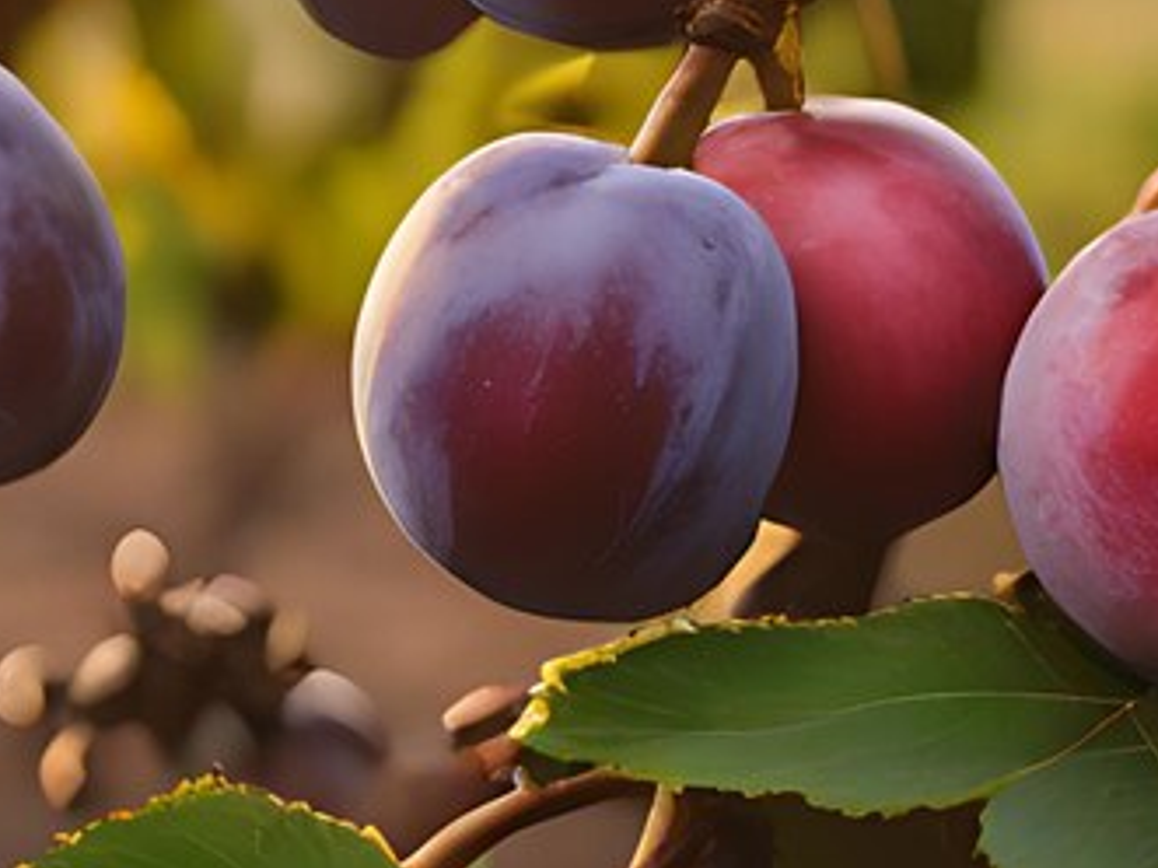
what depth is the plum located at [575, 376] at 45.6 centimetres
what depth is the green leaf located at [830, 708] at 45.6 centimetres
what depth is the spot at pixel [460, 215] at 46.7 centimetres
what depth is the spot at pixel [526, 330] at 45.6 centimetres
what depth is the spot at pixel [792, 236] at 47.2 centimetres
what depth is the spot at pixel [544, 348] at 45.6 centimetres
